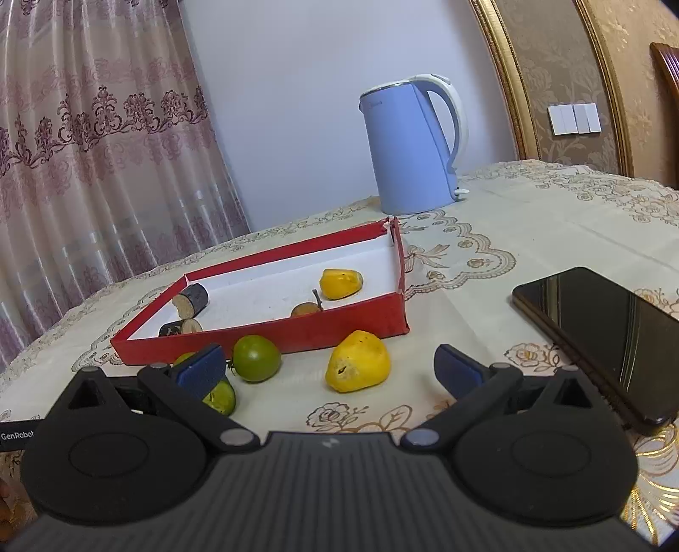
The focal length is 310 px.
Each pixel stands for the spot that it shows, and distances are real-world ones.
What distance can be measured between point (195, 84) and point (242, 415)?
1.574 m

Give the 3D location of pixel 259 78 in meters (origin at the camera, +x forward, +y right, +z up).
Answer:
(1.142, -0.294, 0.806)

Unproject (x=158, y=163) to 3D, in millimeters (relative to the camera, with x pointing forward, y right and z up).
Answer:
(1136, -714, 444)

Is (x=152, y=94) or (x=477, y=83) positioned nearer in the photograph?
(x=477, y=83)

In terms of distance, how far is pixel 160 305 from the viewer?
1.251ft

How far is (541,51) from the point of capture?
59.5cm

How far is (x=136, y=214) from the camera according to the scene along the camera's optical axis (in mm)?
1021

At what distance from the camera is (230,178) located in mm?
1433

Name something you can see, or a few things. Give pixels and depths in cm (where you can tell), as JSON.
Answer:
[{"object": "shallow red box", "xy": [296, 335], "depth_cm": 22.8}, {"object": "pale blue electric kettle", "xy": [410, 148], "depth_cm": 48.3}, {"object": "round green fruit", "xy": [256, 358], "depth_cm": 20.9}, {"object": "plain white wall", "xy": [296, 85], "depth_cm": 110.2}, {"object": "black phone", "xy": [602, 335]}, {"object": "small brown stemmed fruit", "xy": [307, 309]}]

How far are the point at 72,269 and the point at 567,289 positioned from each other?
126.6 cm

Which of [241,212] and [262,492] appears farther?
[241,212]

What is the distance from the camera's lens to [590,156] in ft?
2.160

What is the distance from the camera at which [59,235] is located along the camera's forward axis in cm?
79.9

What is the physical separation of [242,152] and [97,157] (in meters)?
0.660

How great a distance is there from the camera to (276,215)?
142.3 centimetres

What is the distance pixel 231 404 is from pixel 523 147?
3.165ft

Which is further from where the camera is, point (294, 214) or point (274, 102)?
point (294, 214)

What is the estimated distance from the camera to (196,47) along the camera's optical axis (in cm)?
117.6
